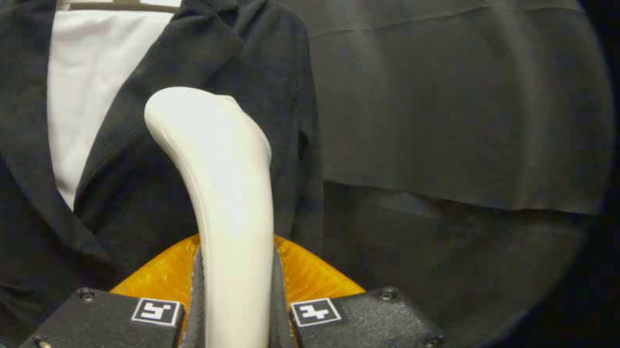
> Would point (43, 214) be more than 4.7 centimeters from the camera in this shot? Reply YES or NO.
YES
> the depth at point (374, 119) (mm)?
It's roughly 473 millimeters from the lens.
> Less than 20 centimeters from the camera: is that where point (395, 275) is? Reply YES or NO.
NO
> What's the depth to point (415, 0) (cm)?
Looks like 35.3 centimeters.
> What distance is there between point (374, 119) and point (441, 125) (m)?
0.137 meters or so.
